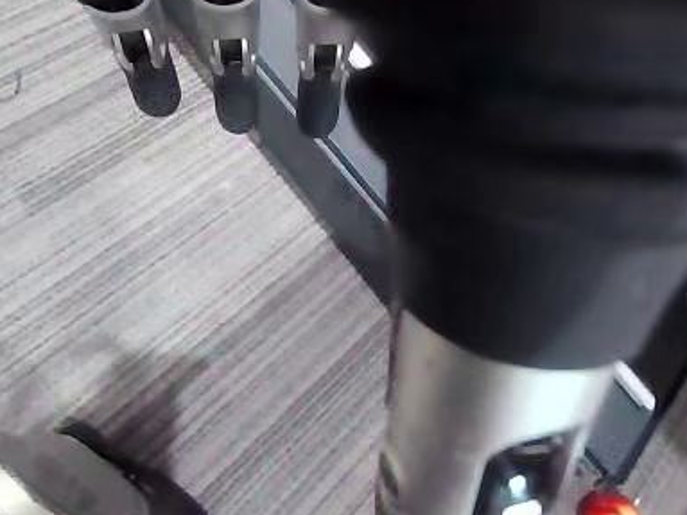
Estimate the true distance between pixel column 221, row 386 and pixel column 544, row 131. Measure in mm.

552

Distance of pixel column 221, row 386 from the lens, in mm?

573

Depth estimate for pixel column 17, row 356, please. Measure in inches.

20.2

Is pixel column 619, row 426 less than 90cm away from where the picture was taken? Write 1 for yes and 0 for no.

1

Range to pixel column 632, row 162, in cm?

6.5

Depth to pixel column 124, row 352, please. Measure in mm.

547

